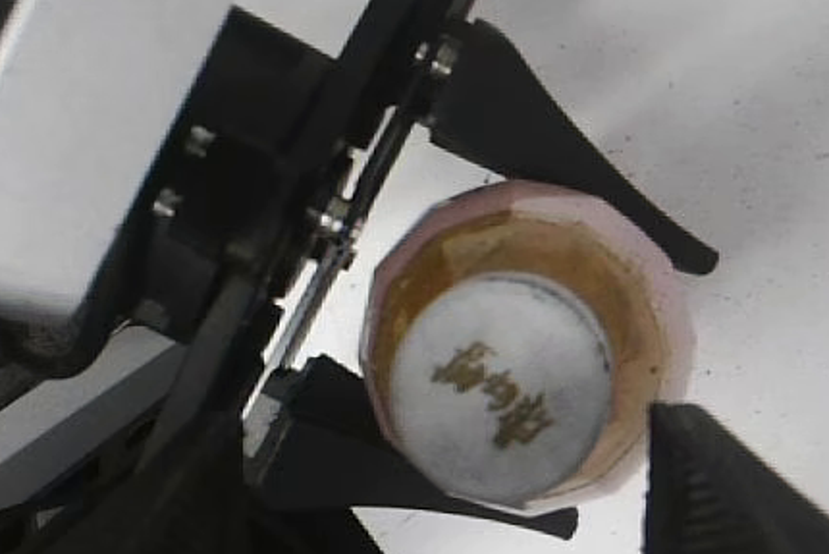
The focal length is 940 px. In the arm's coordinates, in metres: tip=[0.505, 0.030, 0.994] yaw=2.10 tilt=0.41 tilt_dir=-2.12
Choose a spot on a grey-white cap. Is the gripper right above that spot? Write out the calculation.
Grey-white cap: pixel (502, 387)
Going straight down, the gripper lands at: (453, 473)
Gap right in the picture ≈ 0.006 m
Gap up in the picture ≈ 0.013 m
Picture right, in the arm's axes = (cos(yaw), sin(yaw)) = (cos(2.10), sin(2.10)) = (-0.505, 0.863)
Picture up, in the arm's axes = (-sin(yaw), cos(yaw)) = (-0.863, -0.505)
Move = gap right × picture right + gap up × picture up = 0.006 × (-0.505, 0.863) + 0.013 × (-0.863, -0.505) = (-0.014, -0.001) m
Target = tip + move = (0.505, 0.030) + (-0.014, -0.001) = (0.491, 0.029) m
Length of the move = √((-0.014)² + (-0.001)²) = 0.014 m
Lined up (within 0.02 m)? 0.014 < 0.02, so yes
